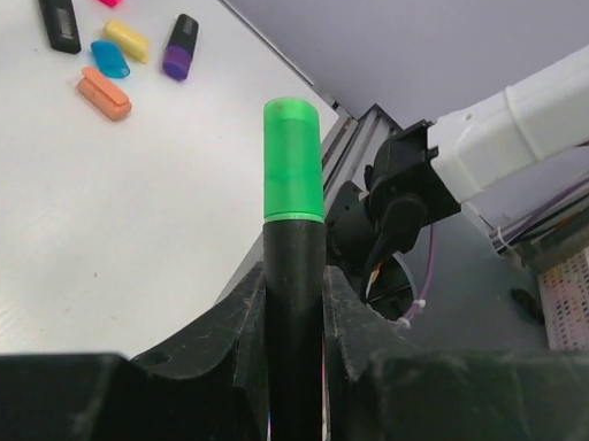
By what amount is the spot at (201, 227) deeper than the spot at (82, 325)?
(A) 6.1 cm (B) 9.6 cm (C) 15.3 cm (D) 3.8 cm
B
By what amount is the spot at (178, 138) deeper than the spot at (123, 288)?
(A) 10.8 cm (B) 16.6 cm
A
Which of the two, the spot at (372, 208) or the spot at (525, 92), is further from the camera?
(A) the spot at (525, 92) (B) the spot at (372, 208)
B
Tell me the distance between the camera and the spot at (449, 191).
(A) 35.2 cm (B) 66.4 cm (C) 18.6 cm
A
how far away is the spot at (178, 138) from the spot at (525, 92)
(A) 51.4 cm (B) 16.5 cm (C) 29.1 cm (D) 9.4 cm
C
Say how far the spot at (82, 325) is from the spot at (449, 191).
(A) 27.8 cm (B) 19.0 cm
A
